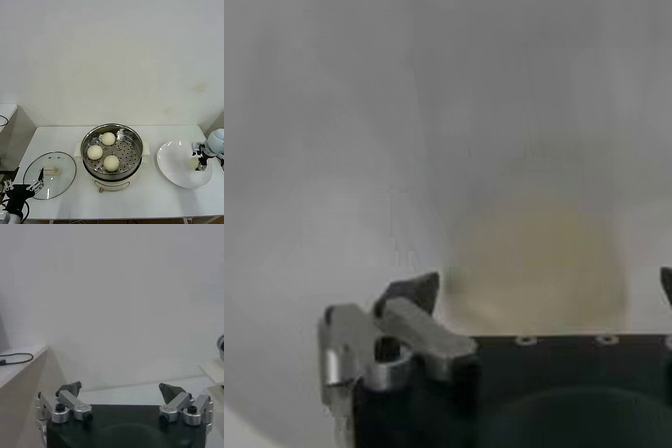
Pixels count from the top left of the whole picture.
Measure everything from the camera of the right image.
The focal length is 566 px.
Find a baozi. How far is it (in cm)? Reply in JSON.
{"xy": [532, 248], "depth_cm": 24.5}
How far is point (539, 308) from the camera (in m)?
0.248
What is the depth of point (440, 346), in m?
0.154
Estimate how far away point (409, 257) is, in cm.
23.3
